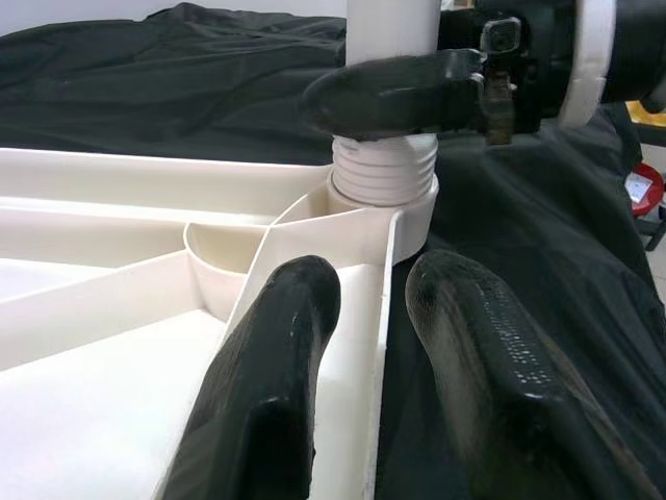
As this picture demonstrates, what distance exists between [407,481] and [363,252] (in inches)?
3.97

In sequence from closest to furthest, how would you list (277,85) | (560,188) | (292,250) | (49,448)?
(49,448)
(292,250)
(560,188)
(277,85)

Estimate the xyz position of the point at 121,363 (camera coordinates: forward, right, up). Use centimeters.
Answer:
(16.6, -8.5, -4.4)

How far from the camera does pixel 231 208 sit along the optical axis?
0.210 m

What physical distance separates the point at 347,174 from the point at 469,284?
0.386 feet

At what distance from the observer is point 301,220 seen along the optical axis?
7.50 inches

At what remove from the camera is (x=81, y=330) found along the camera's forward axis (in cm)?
16.5

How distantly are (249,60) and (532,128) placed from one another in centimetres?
33.6

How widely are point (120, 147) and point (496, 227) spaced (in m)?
0.248

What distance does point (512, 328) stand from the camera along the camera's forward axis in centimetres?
6.4

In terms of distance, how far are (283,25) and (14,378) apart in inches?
20.37

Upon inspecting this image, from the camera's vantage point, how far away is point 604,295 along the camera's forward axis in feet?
0.619

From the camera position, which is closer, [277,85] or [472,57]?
[472,57]

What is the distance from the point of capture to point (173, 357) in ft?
0.549

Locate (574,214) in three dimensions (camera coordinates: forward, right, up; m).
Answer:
(0.232, 0.130, 0.020)

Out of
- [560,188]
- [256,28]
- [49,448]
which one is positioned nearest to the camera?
[49,448]

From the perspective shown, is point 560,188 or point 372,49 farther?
point 560,188

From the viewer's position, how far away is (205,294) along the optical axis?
180 mm

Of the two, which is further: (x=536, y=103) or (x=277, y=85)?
(x=277, y=85)

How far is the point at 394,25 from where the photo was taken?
0.145 m

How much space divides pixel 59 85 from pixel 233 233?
0.281 metres

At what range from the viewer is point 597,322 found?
17.8 centimetres

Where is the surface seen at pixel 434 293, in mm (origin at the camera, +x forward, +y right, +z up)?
(83, 19, -8)
